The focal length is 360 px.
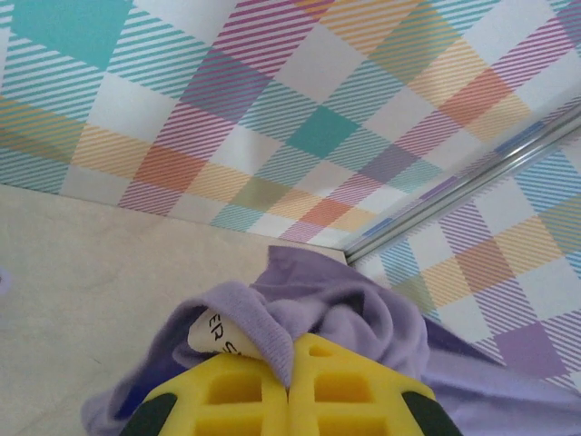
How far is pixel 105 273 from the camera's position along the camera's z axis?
53.8 centimetres

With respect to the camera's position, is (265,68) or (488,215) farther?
(488,215)

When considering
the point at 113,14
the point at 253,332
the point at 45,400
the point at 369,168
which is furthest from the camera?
the point at 369,168

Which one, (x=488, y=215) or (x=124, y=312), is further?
(x=488, y=215)

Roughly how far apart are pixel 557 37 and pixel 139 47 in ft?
1.795

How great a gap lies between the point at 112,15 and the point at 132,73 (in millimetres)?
66

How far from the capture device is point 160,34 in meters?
0.379

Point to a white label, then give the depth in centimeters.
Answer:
(213,335), 8.2 centimeters

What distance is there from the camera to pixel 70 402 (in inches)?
17.03

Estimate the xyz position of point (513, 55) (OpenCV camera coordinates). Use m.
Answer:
(0.323, -0.231, 0.499)

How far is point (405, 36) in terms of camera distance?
43.9cm

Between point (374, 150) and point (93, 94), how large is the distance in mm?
435

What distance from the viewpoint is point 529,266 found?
0.661 m

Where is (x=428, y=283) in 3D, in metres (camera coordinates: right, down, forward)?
(0.327, 0.147, 0.808)

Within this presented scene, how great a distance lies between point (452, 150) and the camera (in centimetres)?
67.0

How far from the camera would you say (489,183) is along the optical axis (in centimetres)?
73.1

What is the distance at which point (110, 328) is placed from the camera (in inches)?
19.81

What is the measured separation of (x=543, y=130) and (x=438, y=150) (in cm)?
19.7
